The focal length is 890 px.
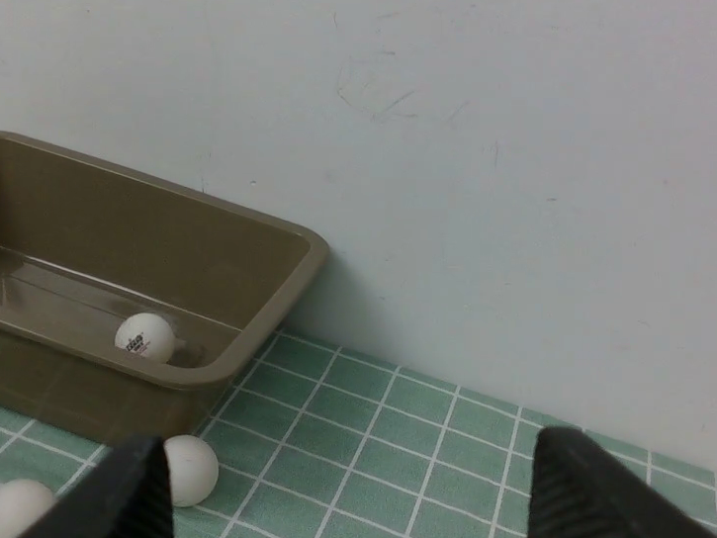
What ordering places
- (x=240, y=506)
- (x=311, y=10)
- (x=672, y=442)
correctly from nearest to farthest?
(x=240, y=506) → (x=311, y=10) → (x=672, y=442)

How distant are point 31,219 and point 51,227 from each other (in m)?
0.019

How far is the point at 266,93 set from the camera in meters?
0.628

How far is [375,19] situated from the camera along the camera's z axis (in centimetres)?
58.1

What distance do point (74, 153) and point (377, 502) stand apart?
34.9cm

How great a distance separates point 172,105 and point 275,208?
10.6cm

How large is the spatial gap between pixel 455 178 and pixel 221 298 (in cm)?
20.7

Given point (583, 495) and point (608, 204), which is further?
point (608, 204)

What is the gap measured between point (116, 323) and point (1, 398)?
0.124 metres

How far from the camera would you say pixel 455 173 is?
24.18 inches

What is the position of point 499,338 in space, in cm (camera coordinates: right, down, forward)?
(10.4, 5.1, 66.3)

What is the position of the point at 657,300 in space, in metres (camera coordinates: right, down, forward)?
(0.201, 0.021, 0.614)

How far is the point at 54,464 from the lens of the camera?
53.0 centimetres

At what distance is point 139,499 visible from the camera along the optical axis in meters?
0.099

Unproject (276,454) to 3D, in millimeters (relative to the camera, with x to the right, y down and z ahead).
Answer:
(-53, 120, 578)

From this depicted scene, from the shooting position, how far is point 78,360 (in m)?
0.504

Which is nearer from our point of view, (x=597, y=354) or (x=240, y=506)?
(x=240, y=506)

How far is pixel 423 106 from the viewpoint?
0.598m

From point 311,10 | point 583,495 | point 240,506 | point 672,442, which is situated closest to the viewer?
point 583,495

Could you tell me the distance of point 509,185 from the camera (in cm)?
60.6

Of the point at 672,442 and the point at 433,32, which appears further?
the point at 672,442

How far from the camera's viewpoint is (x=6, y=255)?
28.27 inches

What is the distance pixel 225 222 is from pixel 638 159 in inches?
11.44
